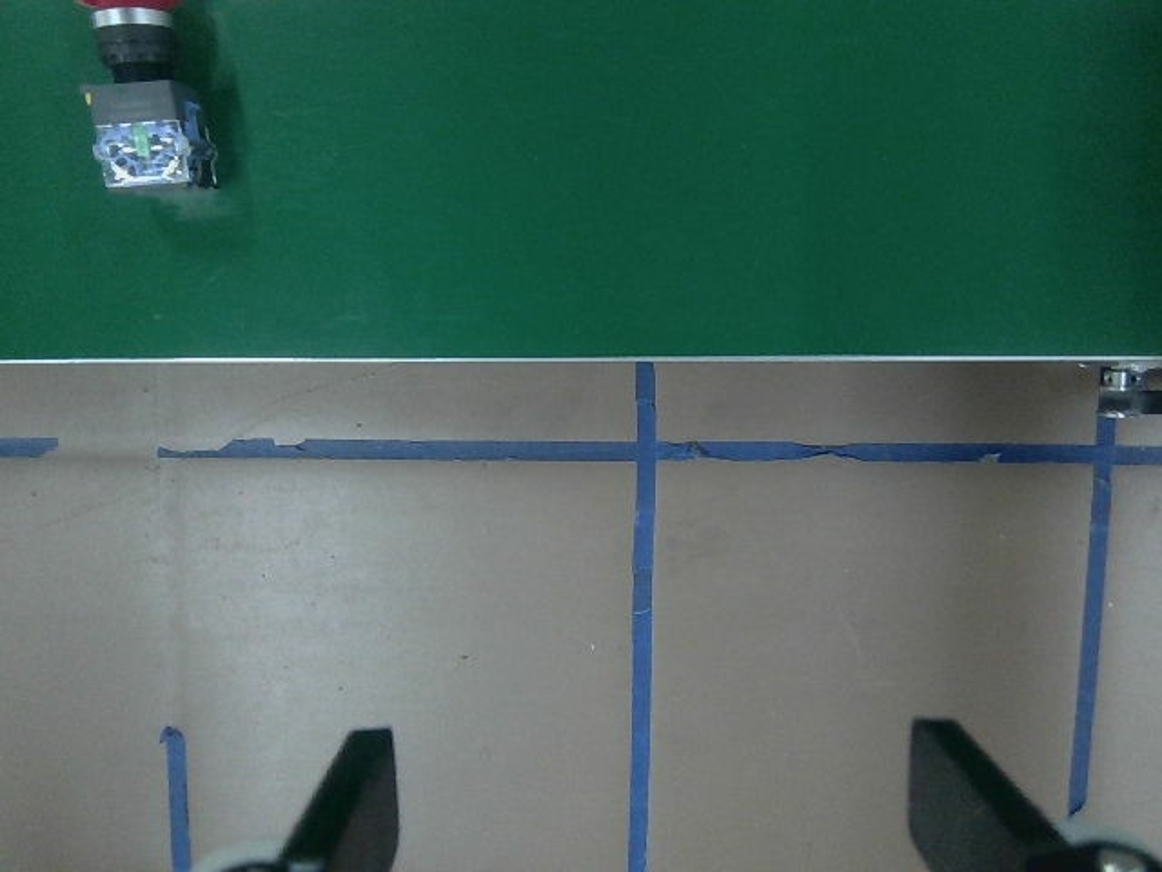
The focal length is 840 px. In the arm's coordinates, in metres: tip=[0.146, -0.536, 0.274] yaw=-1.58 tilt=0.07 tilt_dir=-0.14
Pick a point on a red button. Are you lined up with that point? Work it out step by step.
Red button: pixel (142, 108)
Where the gripper would land: (605, 525)
Error right in the picture ≈ -0.181 m
Error up in the picture ≈ 0.184 m
Picture right, in the arm's axes = (cos(yaw), sin(yaw)) = (cos(-1.58), sin(-1.58)) = (-0.009, -1.000)
Picture up, in the arm's axes = (-sin(yaw), cos(yaw)) = (1.000, -0.009)
Move = error right × picture right + error up × picture up = -0.181 × (-0.009, -1.000) + 0.184 × (1.000, -0.009) = (0.186, 0.179) m
Target = tip + move = (0.146, -0.536) + (0.186, 0.179) = (0.332, -0.357) m
Length of the move = √(0.186² + 0.179²) = 0.258 m
Lined up (within 0.02 m)? 0.258 ≥ 0.02, so no
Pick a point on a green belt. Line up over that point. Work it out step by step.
Green belt: pixel (638, 184)
Where the gripper would land: (605, 525)
Error right in the picture ≈ 0.015 m
Error up in the picture ≈ 0.155 m
Picture right, in the arm's axes = (cos(yaw), sin(yaw)) = (cos(-1.58), sin(-1.58)) = (-0.009, -1.000)
Picture up, in the arm's axes = (-sin(yaw), cos(yaw)) = (1.000, -0.009)
Move = error right × picture right + error up × picture up = 0.015 × (-0.009, -1.000) + 0.155 × (1.000, -0.009) = (0.155, -0.016) m
Target = tip + move = (0.146, -0.536) + (0.155, -0.016) = (0.301, -0.552) m
Length of the move = √(0.155² + (-0.016)²) = 0.156 m
Lined up already (within 0.02 m)? 0.156 ≥ 0.02, so no
